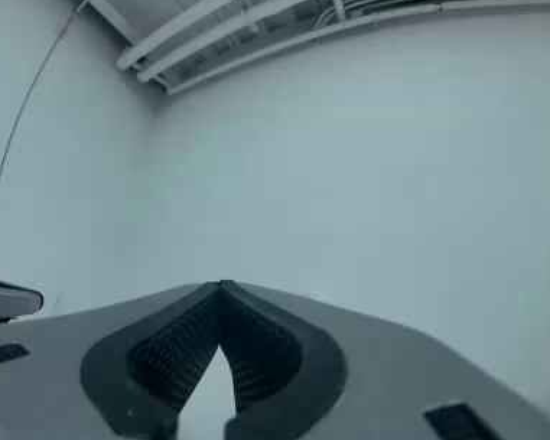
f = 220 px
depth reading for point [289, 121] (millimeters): 983
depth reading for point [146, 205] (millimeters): 1136
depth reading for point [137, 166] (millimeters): 1199
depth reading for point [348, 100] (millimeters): 918
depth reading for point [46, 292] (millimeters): 671
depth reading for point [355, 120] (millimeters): 886
